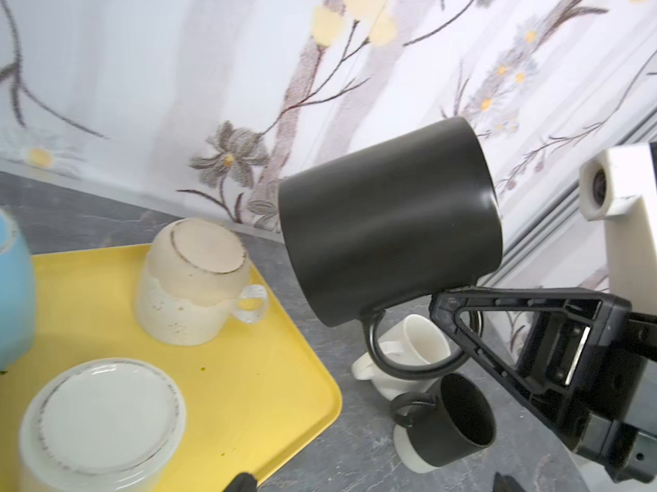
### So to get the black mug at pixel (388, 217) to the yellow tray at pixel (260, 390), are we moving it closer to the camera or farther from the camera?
Farther.

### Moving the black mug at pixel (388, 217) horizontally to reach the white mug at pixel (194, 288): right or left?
Left.

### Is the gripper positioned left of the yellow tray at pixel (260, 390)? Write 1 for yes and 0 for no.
0

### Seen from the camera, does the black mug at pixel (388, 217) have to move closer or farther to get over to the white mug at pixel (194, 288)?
Farther.

